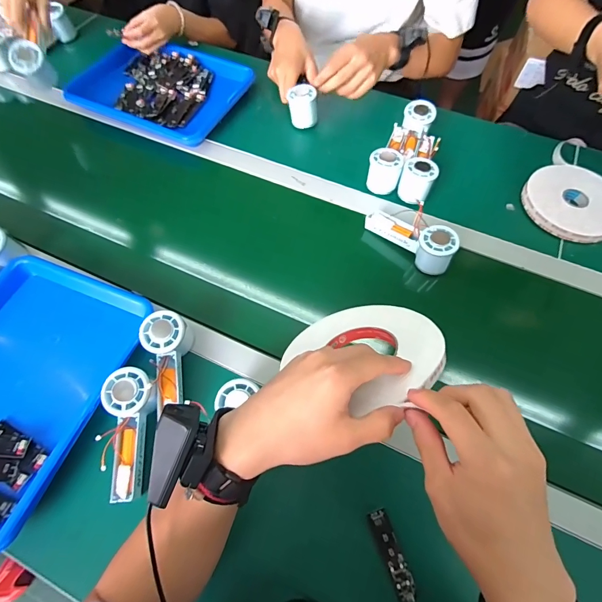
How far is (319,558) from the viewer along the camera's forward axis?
418 millimetres

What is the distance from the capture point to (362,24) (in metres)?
0.857

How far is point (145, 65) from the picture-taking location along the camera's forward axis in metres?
0.800

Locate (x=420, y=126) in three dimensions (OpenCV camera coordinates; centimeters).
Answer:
(22.4, -32.7, 67.6)

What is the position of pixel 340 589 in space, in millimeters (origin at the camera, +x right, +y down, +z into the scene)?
(45, 326, 406)

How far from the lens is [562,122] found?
745 millimetres

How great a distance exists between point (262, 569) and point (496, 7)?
1.696m

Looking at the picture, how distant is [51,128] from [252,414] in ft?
3.862

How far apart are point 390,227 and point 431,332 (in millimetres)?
281

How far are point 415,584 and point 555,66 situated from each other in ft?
3.062

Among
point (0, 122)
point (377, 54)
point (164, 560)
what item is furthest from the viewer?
point (0, 122)

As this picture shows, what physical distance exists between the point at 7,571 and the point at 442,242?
125.1cm

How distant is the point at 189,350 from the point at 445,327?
1191 mm

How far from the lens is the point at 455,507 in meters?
0.243

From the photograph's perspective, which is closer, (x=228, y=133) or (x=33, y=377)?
(x=33, y=377)

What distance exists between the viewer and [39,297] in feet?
1.920

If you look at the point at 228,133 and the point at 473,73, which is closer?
the point at 228,133

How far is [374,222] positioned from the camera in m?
0.600

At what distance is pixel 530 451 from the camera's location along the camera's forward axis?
0.235 metres

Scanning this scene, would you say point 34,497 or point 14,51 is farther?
point 14,51

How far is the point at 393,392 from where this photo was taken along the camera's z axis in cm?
30.9

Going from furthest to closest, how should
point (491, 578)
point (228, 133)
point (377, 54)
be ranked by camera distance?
1. point (228, 133)
2. point (377, 54)
3. point (491, 578)

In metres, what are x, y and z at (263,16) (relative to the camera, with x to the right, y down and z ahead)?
(-0.078, -0.587, 0.743)
